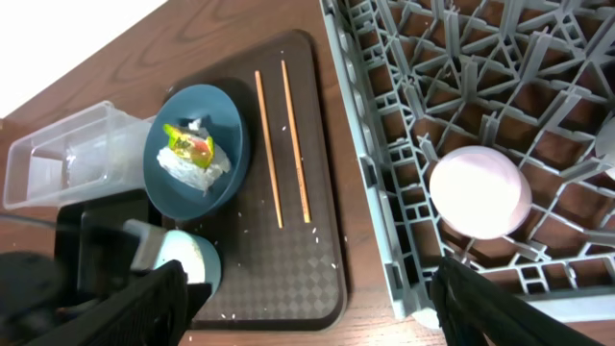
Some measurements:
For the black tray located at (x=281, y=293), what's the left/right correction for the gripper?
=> left 3.2 cm
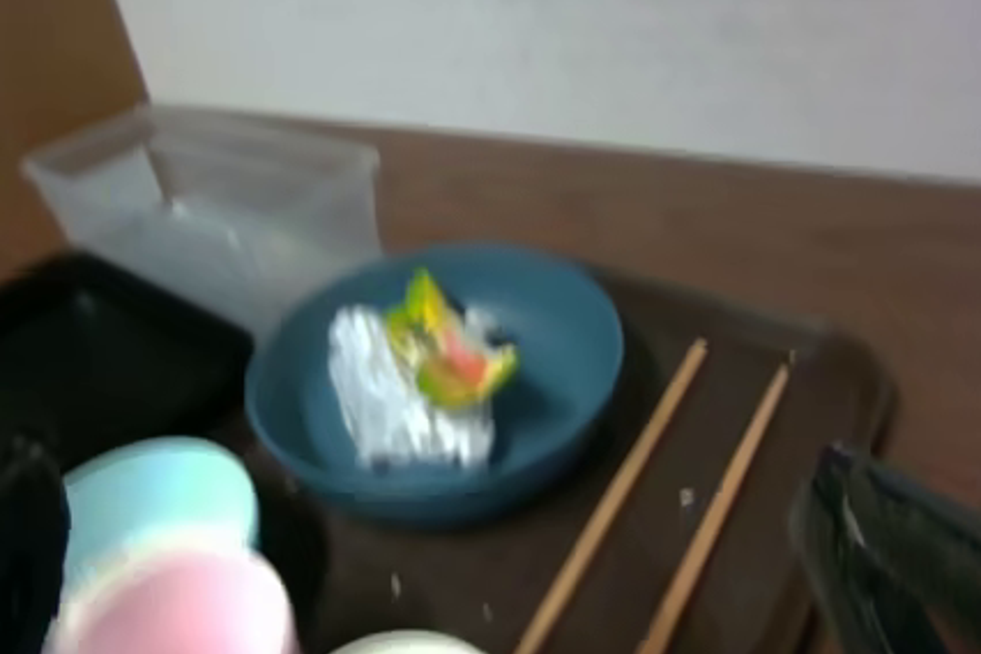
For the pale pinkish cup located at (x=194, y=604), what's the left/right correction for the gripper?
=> left 7.8 cm
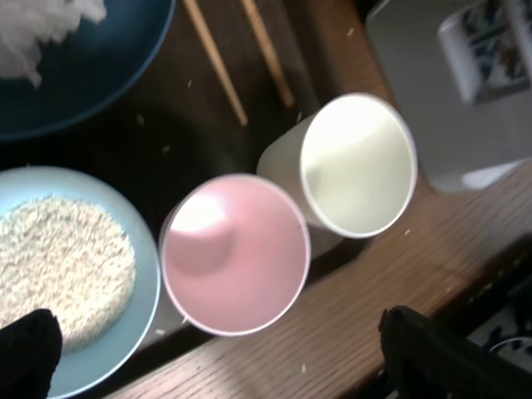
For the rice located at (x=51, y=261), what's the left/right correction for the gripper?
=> left 9.8 cm
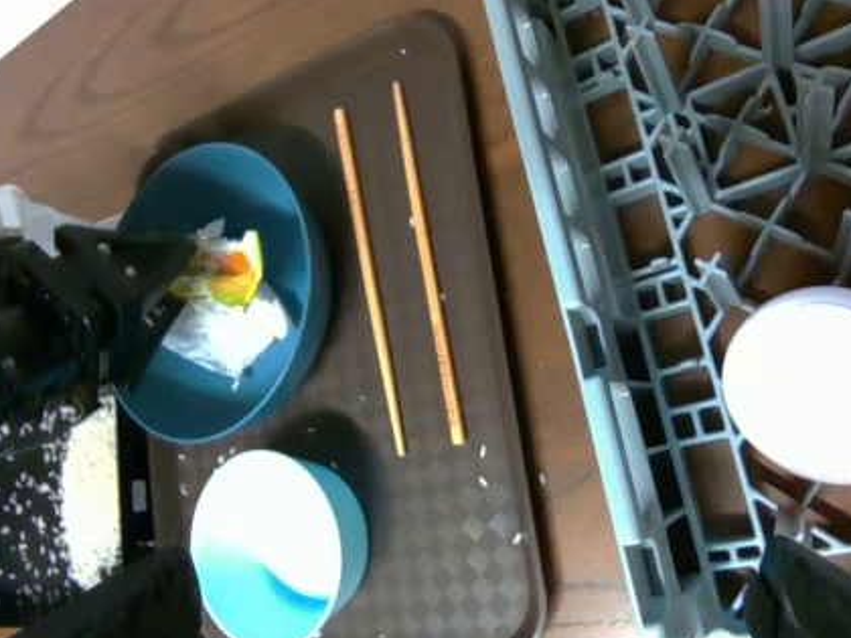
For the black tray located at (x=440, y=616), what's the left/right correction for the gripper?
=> left 1.5 cm
